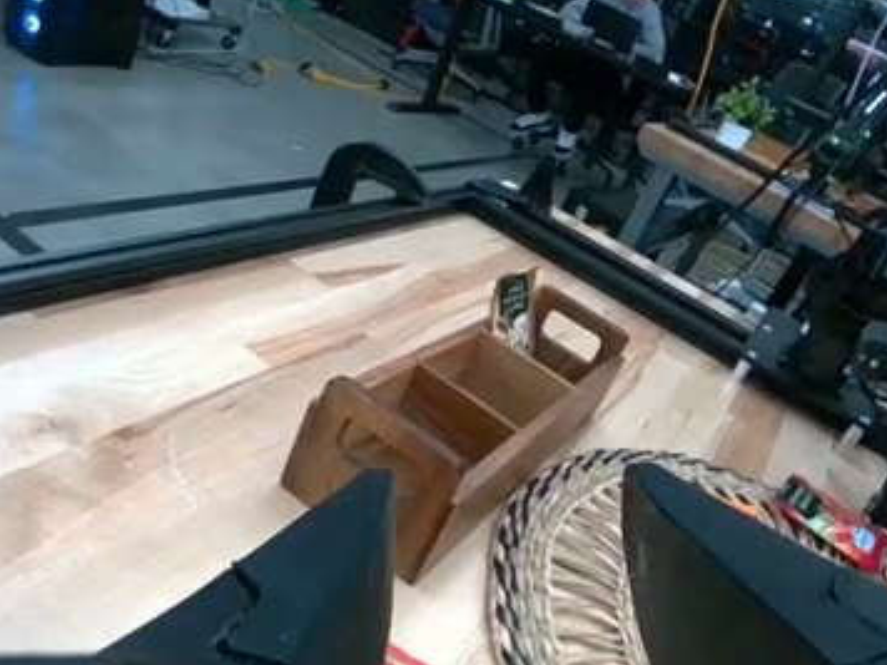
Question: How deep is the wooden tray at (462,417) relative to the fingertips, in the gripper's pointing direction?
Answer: about 29.1 centimeters

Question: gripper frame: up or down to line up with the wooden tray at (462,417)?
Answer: down

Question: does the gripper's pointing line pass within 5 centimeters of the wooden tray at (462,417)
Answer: no

